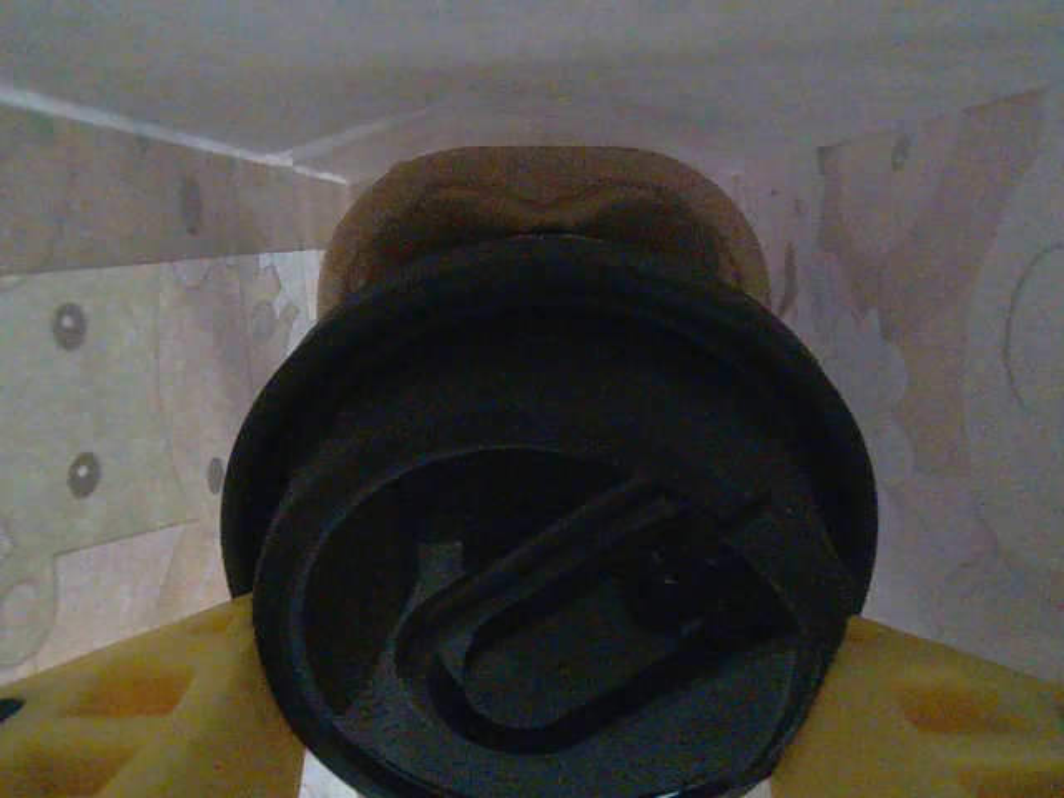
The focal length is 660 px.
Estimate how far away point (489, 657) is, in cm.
8.1
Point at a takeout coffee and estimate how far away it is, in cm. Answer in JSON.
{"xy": [547, 531], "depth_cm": 7.5}
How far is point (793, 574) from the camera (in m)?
0.073
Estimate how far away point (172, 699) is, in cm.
7.0
